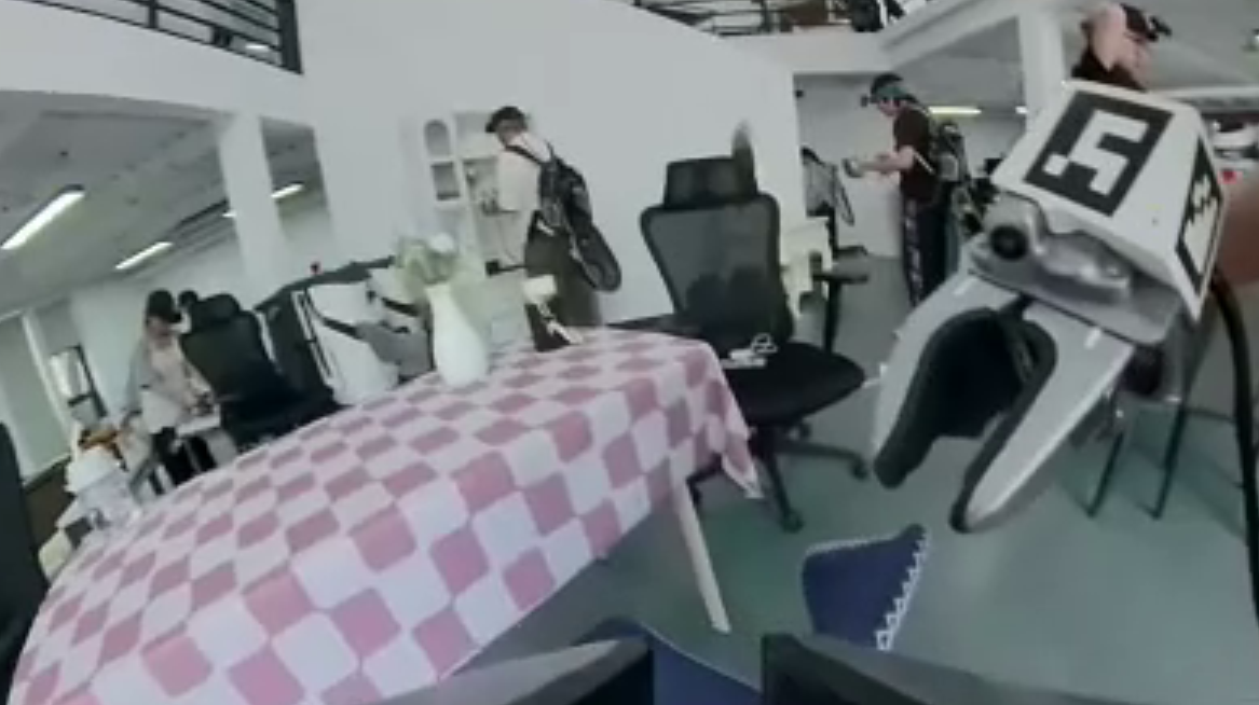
Prompt: Is the backrest located at column 713, row 247's width bigger than 100 cm? (Y/N)
Response: N

Prompt: Where along the depth axis is the backrest located at column 713, row 247, counting from the camera? Give it in cm. Number only.
Response: 165

